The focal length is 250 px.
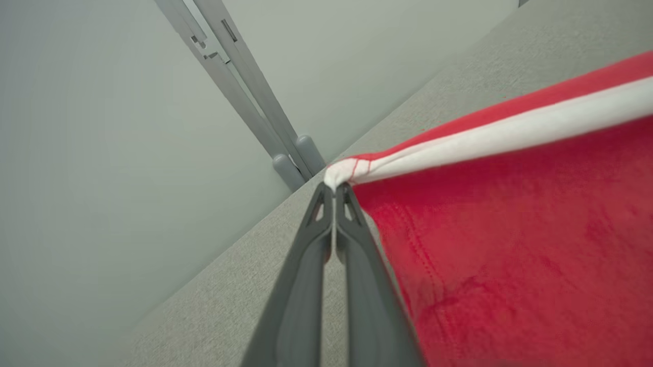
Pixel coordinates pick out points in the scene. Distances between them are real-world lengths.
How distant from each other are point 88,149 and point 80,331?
0.368m

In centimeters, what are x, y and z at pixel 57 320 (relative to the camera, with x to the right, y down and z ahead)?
(-49.3, 26.6, 41.8)

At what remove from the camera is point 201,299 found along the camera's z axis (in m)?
0.235

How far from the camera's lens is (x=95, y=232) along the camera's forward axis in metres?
0.392

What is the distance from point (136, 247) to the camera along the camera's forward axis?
0.430 meters

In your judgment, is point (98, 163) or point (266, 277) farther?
point (98, 163)

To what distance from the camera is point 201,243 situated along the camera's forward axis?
48.4 centimetres

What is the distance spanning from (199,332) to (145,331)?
0.077 m

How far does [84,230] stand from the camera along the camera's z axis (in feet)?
1.260

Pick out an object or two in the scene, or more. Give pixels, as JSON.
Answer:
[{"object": "shorts", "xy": [509, 229]}]

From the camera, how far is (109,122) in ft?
1.152

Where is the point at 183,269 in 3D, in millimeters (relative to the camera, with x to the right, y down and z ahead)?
(-285, 188, 487)

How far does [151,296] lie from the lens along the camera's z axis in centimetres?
48.6

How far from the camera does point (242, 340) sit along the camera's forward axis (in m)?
0.187

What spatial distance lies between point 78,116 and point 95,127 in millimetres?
23

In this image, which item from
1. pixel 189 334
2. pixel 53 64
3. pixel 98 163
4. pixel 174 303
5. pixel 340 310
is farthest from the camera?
pixel 98 163

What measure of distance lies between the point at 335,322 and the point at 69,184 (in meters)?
0.441

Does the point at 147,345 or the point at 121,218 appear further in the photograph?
the point at 121,218
